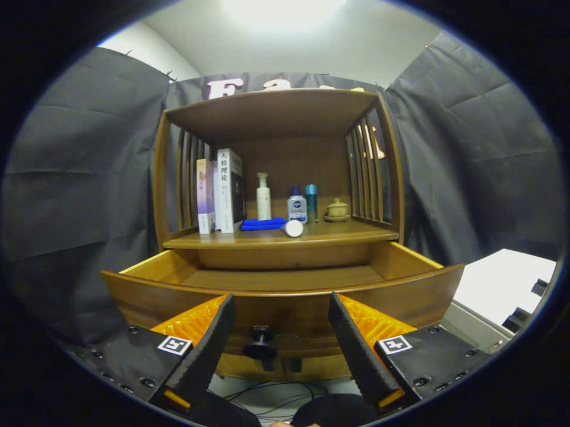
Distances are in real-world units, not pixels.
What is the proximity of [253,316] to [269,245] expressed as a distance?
0.23m

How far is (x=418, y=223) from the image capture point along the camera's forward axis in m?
0.95

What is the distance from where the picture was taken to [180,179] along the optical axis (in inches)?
18.98

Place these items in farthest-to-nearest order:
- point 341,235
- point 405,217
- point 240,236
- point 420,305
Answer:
point 405,217 > point 240,236 > point 341,235 > point 420,305

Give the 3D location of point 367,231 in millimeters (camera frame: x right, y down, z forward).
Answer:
(195, 47, 427)

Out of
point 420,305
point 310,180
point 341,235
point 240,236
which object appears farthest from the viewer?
point 310,180

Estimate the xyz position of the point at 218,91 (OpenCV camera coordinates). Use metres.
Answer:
(-0.481, -1.031, 1.090)

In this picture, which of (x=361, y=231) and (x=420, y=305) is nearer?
(x=420, y=305)

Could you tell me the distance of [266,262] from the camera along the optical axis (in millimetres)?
511

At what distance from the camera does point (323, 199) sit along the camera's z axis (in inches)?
27.74

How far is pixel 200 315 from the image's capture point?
10.0 cm

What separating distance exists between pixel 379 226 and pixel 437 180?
770mm

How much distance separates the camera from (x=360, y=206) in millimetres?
601

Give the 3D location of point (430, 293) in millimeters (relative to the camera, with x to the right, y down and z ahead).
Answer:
(150, 92, 141)

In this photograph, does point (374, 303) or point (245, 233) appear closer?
point (374, 303)

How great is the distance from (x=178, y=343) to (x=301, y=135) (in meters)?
0.74

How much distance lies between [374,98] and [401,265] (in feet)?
1.48

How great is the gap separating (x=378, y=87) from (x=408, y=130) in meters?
0.66

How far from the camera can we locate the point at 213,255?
509 millimetres

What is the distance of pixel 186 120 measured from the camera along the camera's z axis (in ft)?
1.43

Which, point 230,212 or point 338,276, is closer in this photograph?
point 338,276

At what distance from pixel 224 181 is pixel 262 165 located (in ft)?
0.77

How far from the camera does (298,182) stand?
2.320 feet
